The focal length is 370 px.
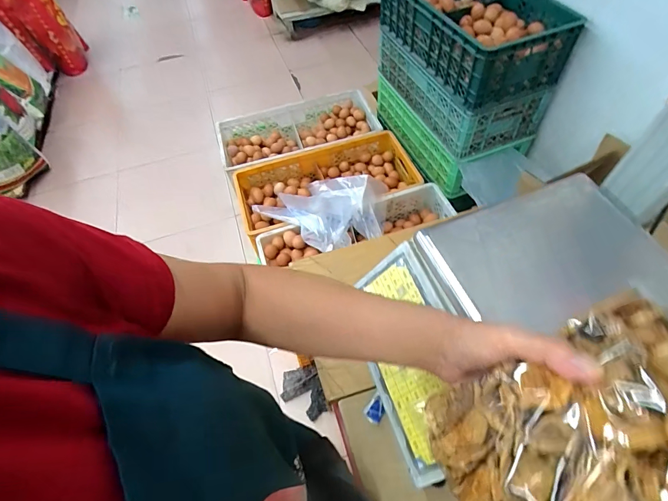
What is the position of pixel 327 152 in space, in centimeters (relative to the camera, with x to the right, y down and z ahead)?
(-2.5, -35.1, 134.1)

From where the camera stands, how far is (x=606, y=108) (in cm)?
98.5

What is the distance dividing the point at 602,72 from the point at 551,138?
0.226 metres

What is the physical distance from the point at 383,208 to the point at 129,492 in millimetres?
1106

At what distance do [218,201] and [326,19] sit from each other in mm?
960

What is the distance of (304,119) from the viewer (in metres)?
1.464

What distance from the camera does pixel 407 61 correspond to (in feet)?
3.789

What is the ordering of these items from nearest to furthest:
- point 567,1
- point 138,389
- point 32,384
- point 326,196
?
point 32,384, point 138,389, point 567,1, point 326,196

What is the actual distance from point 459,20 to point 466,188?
1.472 ft

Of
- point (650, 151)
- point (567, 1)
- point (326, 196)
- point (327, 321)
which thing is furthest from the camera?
point (326, 196)

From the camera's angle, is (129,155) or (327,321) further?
(129,155)

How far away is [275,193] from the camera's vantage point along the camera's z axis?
1331mm

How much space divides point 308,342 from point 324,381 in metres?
0.248

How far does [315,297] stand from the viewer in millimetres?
359

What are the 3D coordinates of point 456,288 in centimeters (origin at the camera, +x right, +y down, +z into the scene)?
(15.2, 4.7, 46.3)

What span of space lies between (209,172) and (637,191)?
163.0 centimetres

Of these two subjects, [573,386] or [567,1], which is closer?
[573,386]

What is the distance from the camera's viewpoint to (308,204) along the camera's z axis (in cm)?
125.4

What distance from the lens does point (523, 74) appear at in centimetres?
94.0

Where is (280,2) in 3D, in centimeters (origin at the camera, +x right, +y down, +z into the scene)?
(-21.7, -101.0, 151.3)

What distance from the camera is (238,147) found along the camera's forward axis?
1.402 meters

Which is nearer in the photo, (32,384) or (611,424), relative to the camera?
(32,384)

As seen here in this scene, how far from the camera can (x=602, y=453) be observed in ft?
0.663
